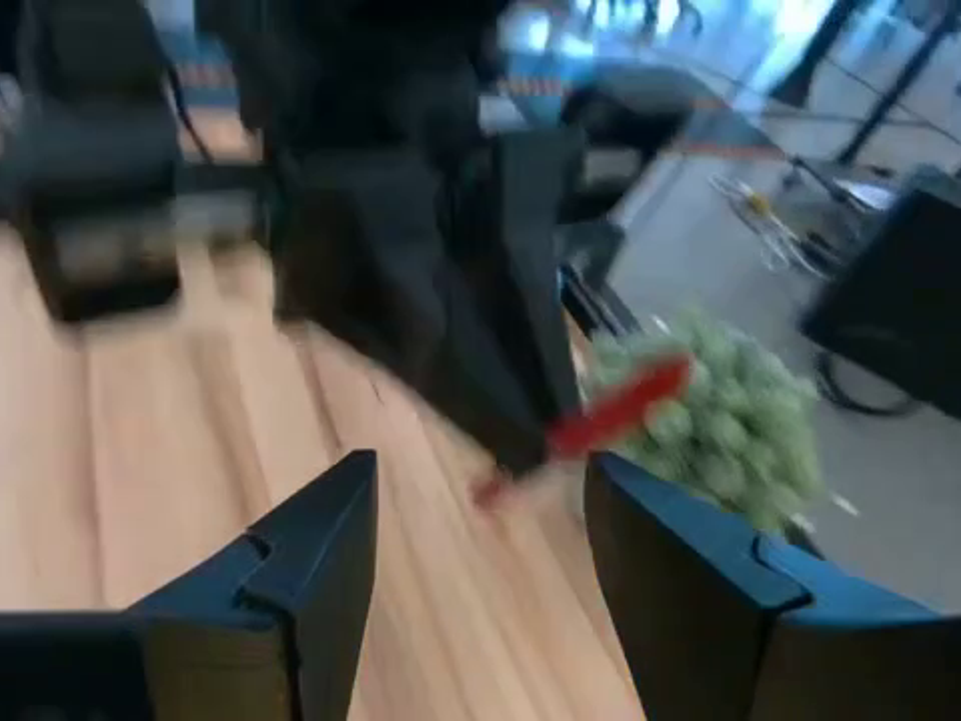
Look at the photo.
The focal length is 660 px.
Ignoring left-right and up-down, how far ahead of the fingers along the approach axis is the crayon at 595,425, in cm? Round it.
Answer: 2 cm
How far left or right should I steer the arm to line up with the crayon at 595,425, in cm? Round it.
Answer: right: 2 cm
